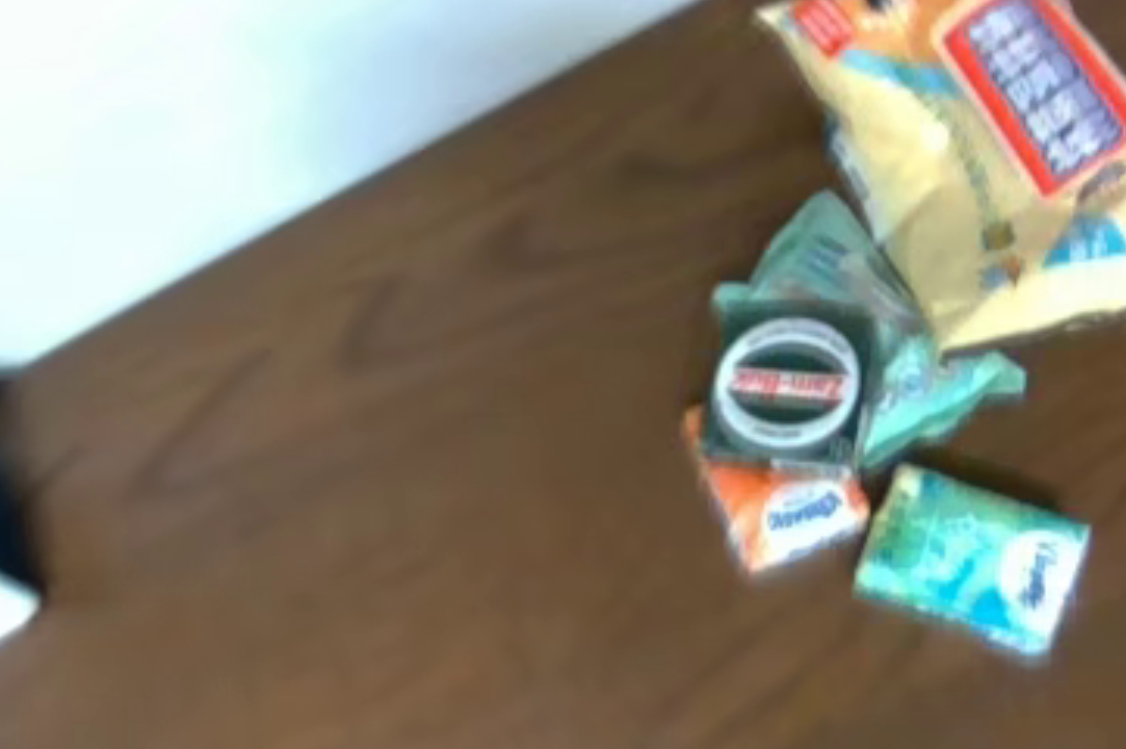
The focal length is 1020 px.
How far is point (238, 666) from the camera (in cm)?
50.1
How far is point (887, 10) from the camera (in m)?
0.43
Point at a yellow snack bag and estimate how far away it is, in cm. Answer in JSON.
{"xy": [1043, 220], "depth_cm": 39.0}
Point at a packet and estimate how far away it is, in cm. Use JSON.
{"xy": [974, 557], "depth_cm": 38.8}
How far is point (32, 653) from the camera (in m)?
0.54
